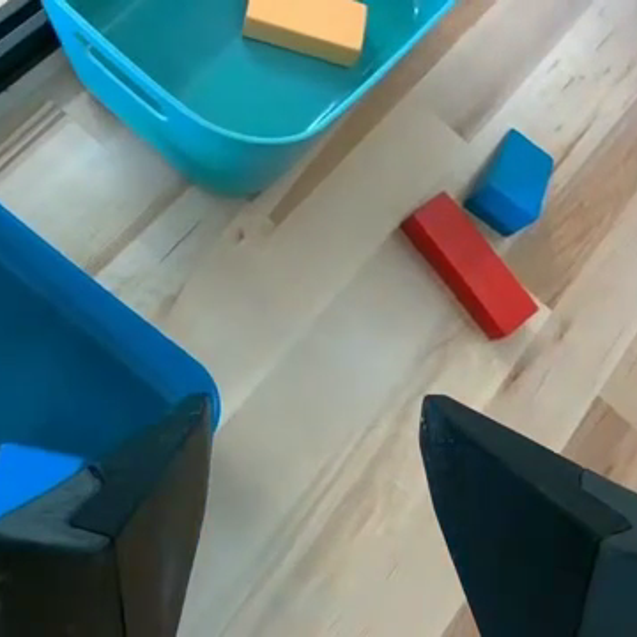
left/right shift for the red bar at (x=469, y=266) - right by 8.4 cm
the red bar at (x=469, y=266) depth - 27.7 cm
